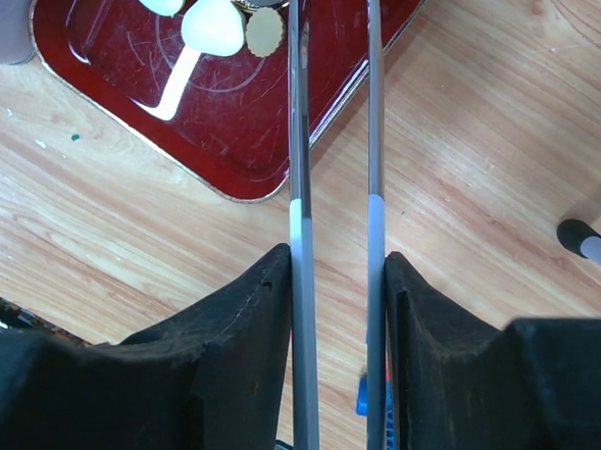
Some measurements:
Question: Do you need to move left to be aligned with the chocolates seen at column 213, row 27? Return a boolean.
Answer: true

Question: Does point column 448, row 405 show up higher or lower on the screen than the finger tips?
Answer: lower

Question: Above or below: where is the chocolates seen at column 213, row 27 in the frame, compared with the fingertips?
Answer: above

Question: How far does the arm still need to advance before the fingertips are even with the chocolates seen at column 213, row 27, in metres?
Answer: 0.138 metres

